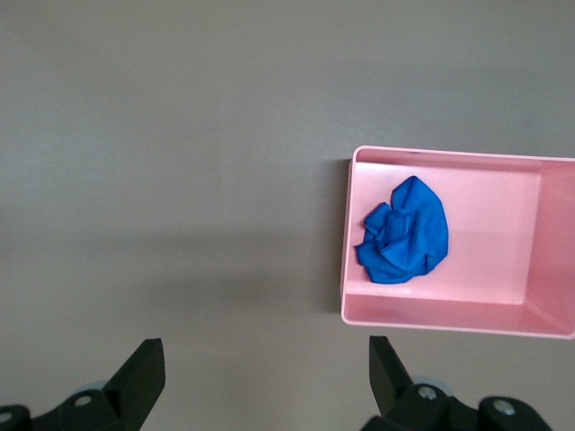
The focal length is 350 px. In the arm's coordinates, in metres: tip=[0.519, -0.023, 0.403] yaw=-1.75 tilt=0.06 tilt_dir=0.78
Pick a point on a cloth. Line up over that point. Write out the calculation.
Cloth: at (404, 232)
Where the gripper would land: (293, 233)
Offset right in the picture ≈ 0.170 m
Offset up in the picture ≈ 0.004 m
Picture right, in the arm's axes = (cos(yaw), sin(yaw)) = (cos(-1.75), sin(-1.75)) = (-0.178, -0.984)
Picture up, in the arm's axes = (-sin(yaw), cos(yaw)) = (0.984, -0.178)
Move = offset right · picture right + offset up · picture up = 0.170 · (-0.178, -0.984) + 0.004 · (0.984, -0.178) = (-0.026, -0.168) m
Target = tip + move = (0.519, -0.023) + (-0.026, -0.168) = (0.493, -0.191) m
Length of the move = √((-0.026)² + (-0.168)²) = 0.170 m
Already lined up (within 0.02 m)? 0.170 ≥ 0.02, so no
